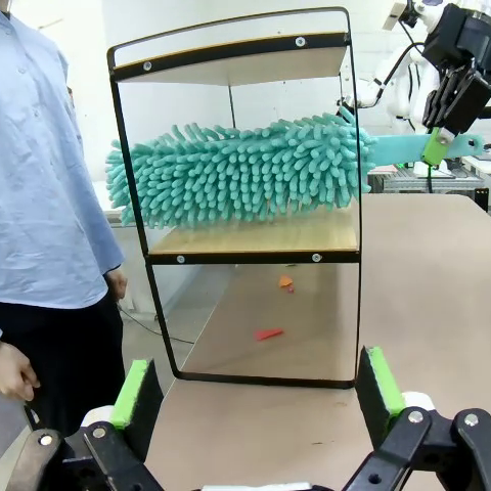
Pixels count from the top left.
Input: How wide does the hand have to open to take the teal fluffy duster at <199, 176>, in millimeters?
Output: approx. 86 mm
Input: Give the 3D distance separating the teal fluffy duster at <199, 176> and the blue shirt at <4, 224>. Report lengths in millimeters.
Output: approx. 320 mm
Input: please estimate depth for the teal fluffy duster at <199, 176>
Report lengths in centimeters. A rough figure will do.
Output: approx. 34 cm
